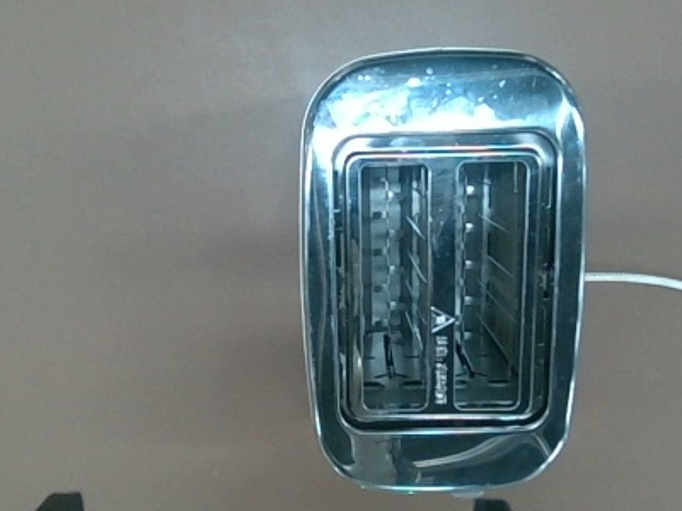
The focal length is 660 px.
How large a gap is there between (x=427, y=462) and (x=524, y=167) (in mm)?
175

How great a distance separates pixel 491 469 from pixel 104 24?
0.434m

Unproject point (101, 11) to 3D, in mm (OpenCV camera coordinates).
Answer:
(-188, -192, 518)

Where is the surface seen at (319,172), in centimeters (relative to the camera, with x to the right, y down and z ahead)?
(-1.2, -4.5, 35.8)

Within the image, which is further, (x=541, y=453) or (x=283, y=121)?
(x=283, y=121)

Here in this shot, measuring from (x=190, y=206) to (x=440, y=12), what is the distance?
0.823 feet

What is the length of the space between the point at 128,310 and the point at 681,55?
0.489m

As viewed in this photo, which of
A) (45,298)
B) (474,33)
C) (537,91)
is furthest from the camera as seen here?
(45,298)

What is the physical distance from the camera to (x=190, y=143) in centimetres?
53.4

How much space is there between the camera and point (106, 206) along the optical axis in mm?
543

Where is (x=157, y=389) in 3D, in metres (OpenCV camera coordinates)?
(-0.160, 0.117, 0.568)

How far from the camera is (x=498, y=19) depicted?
0.514 metres

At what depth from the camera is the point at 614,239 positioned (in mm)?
540

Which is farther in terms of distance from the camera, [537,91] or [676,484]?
[676,484]

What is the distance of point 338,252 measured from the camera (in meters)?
0.364

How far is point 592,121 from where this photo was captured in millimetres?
526

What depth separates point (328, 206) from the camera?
0.360m

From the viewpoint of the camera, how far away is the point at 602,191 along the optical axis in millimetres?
534

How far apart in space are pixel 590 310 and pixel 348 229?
28.4cm

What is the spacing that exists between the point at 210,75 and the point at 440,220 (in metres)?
0.257

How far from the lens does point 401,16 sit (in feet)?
1.690

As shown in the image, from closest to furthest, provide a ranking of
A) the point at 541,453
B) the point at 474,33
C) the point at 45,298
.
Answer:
the point at 541,453 → the point at 474,33 → the point at 45,298

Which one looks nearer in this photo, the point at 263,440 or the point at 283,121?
the point at 283,121
